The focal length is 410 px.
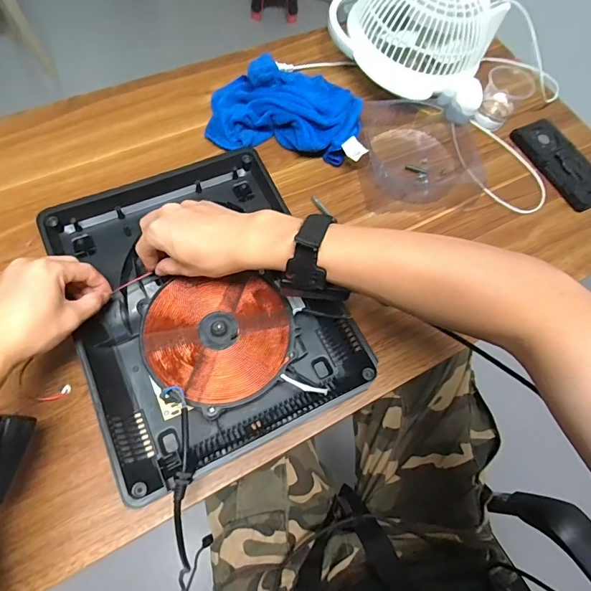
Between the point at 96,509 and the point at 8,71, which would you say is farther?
the point at 8,71

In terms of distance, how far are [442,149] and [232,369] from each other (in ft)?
1.604

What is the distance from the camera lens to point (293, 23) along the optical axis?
82.93 inches

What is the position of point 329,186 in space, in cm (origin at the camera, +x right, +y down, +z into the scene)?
(4.9, -15.9, 60.0)

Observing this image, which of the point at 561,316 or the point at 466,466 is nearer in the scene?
the point at 561,316

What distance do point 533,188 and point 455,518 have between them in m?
0.497

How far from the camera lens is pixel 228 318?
444mm

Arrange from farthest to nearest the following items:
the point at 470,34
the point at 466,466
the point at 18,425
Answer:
the point at 470,34 → the point at 466,466 → the point at 18,425

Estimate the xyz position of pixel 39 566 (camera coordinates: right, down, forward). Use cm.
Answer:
(-24.1, 25.5, 38.9)

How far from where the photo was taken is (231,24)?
2.259 metres

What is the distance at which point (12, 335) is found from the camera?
34.0cm

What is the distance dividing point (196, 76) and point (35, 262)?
45.9 cm

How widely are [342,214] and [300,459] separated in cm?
36.1

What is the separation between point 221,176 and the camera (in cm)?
55.4

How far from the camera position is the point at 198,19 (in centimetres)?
225.0

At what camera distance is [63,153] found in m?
0.596

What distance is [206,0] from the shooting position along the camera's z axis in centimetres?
221.3

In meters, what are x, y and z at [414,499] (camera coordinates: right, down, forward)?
(0.160, 0.274, 0.556)

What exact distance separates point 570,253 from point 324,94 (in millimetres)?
416

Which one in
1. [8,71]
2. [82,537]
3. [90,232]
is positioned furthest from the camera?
[8,71]

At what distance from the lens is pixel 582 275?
581 millimetres

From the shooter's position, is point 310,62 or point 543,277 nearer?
point 543,277

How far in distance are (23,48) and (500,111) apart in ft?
6.330
